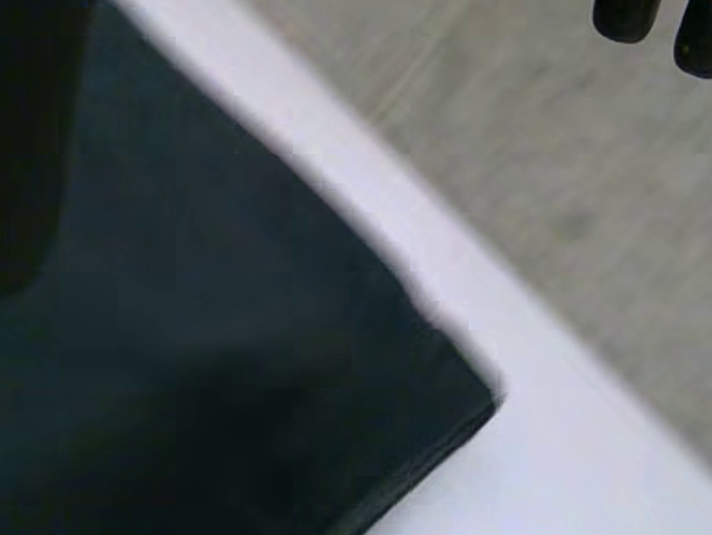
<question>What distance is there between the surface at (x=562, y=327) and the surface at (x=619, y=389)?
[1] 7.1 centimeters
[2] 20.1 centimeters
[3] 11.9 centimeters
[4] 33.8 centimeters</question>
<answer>1</answer>
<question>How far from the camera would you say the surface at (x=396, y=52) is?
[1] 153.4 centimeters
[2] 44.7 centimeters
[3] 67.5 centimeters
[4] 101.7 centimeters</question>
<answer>3</answer>
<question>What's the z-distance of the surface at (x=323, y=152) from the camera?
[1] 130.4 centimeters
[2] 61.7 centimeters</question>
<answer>2</answer>
